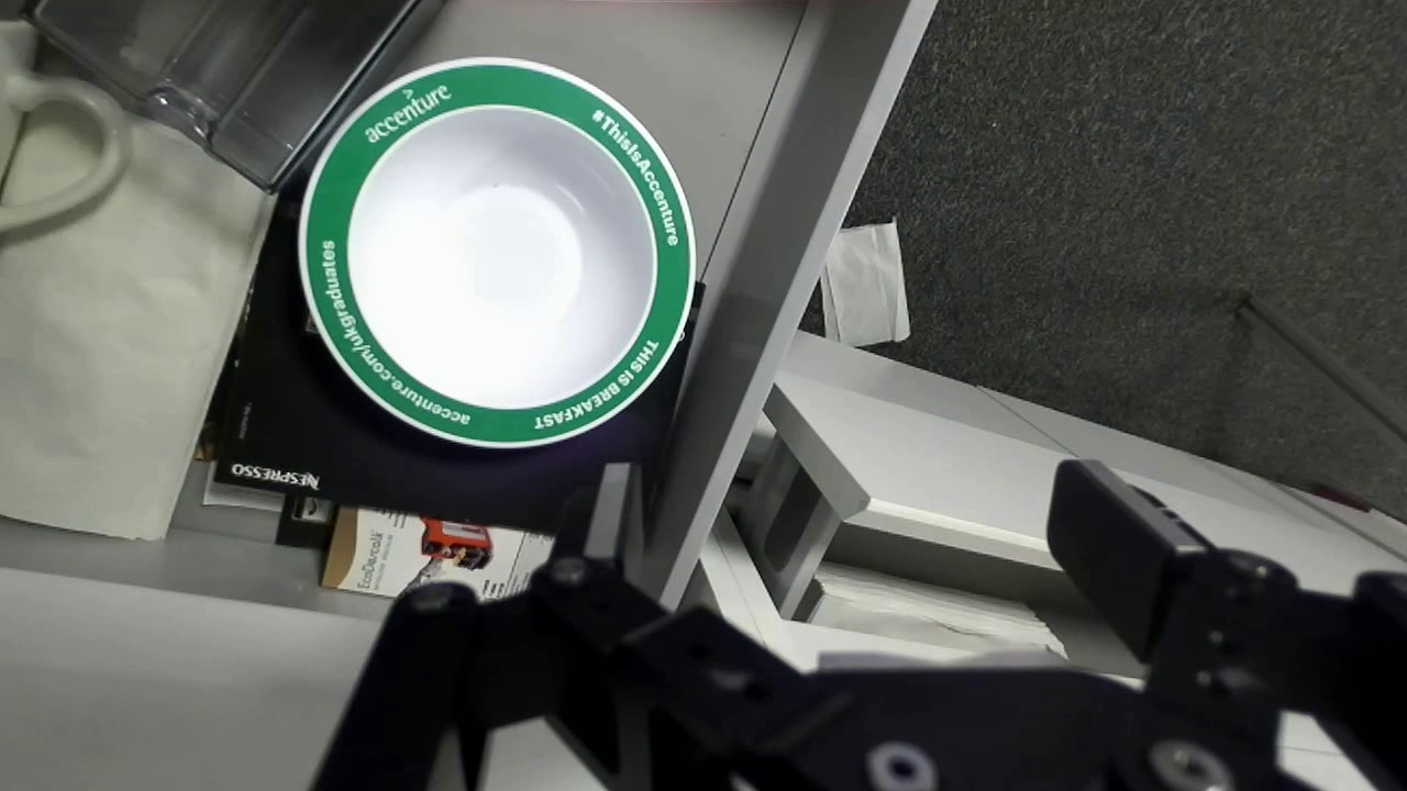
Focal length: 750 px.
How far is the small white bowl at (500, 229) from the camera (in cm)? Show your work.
Real size ≈ 16.3 cm
Edges: (302, 252), (693, 252)
Size in the image = 693 - 302 = 391 px
Distance = focal length · real size / size in the image = 750 · 16.3 / 391 = 31.3 cm
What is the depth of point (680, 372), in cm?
40.4
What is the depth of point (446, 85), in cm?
30.6
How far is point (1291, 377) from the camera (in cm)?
151.0
